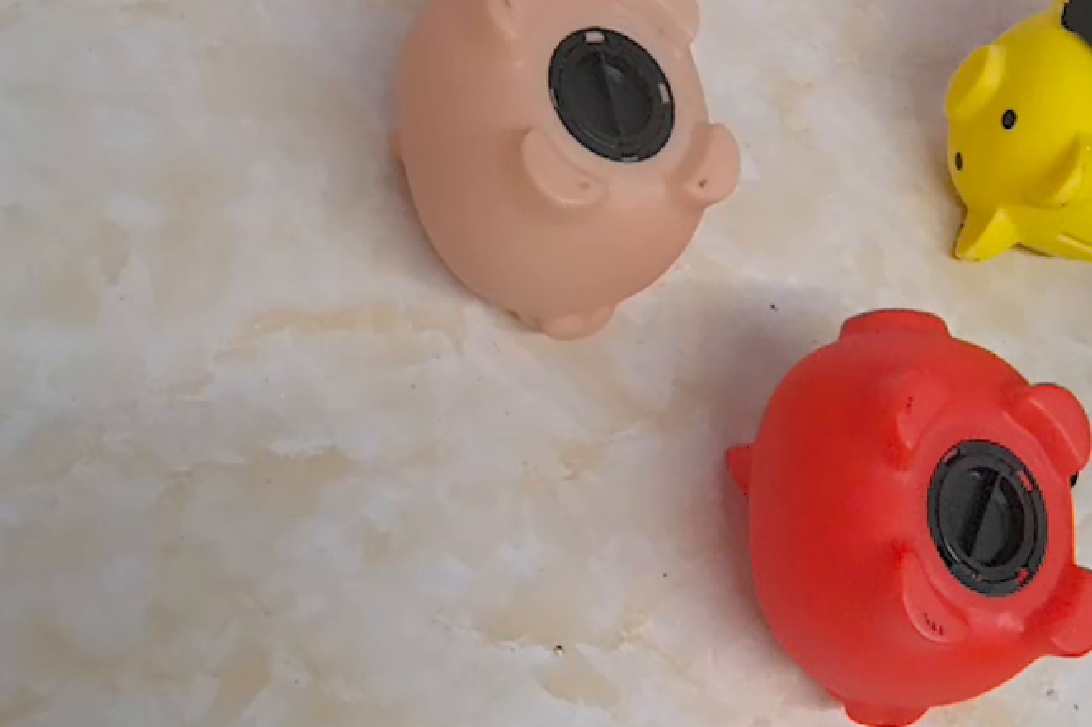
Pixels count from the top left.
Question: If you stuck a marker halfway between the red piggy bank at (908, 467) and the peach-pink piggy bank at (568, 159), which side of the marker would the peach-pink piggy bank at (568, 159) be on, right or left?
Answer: Left.

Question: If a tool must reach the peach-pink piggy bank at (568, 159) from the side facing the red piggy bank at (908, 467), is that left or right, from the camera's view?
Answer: Right.

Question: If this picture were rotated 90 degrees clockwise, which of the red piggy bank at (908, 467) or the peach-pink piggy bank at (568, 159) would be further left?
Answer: The red piggy bank.

